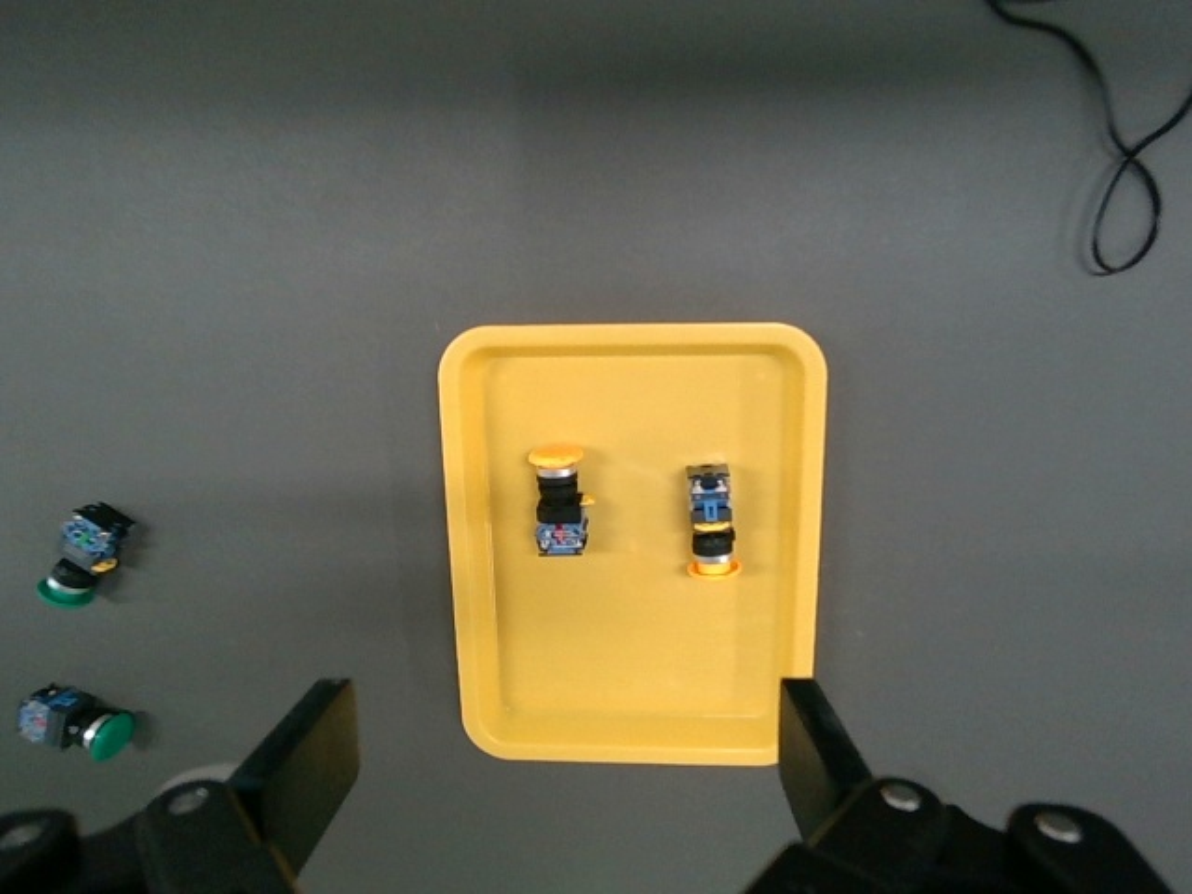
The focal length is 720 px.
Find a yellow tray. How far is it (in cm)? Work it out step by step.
Position in the image: (602, 652)
Edges: (633, 325), (633, 760)
Span in the image = 760 - 325 = 435 px
Actual span ≈ 33.2 cm
Distance from the camera = focal length · actual span / span in the image = 720 · 33.2 / 435 = 55.0 cm
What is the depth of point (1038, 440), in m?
0.511
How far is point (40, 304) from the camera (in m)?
0.544
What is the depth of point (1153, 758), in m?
0.556
